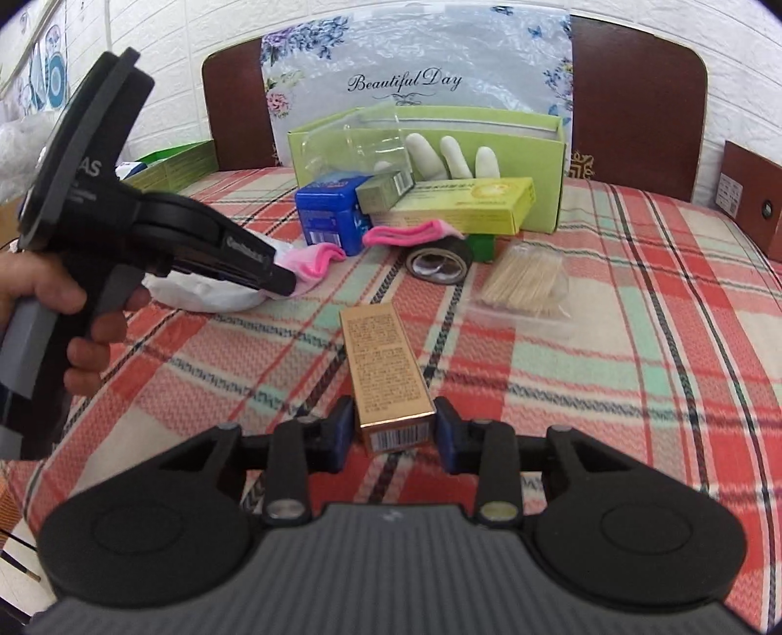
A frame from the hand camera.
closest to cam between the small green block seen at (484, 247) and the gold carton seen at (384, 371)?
The gold carton
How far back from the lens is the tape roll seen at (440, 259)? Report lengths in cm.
24.8cm
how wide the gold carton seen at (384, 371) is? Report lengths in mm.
27mm
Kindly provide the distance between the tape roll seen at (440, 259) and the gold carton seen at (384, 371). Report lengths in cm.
12.8cm
